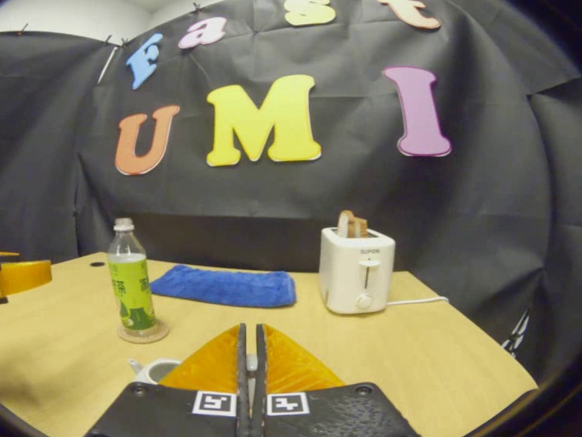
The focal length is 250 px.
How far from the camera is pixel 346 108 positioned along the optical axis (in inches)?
24.27

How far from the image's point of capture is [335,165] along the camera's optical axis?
63.8 centimetres

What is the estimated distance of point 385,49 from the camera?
55.8cm

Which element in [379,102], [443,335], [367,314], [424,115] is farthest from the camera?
[379,102]

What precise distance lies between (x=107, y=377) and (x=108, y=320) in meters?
0.181

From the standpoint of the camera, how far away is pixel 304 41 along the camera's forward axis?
0.637 meters

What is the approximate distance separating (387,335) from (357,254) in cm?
17.6

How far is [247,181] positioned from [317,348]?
0.537 meters

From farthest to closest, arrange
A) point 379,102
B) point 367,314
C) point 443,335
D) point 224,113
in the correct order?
point 224,113
point 379,102
point 367,314
point 443,335

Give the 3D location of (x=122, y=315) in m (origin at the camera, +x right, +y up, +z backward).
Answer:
(-0.252, -0.174, -0.282)

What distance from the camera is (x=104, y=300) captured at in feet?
1.295

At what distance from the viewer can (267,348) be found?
11.1 centimetres

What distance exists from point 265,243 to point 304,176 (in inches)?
9.47

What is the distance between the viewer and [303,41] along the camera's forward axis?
63.9cm

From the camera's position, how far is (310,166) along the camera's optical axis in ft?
2.163

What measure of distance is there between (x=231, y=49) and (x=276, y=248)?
84.1 centimetres

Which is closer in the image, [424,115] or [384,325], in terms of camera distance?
[384,325]

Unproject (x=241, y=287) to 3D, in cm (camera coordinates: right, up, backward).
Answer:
(-11.4, -18.4, -54.3)

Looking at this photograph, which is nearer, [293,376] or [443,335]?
[293,376]

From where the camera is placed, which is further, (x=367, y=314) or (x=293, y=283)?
(x=293, y=283)

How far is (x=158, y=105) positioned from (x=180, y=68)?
0.207 meters

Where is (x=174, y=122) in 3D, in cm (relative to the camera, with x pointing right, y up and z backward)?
(-41.1, 40.0, -75.3)

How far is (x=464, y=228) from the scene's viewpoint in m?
0.559
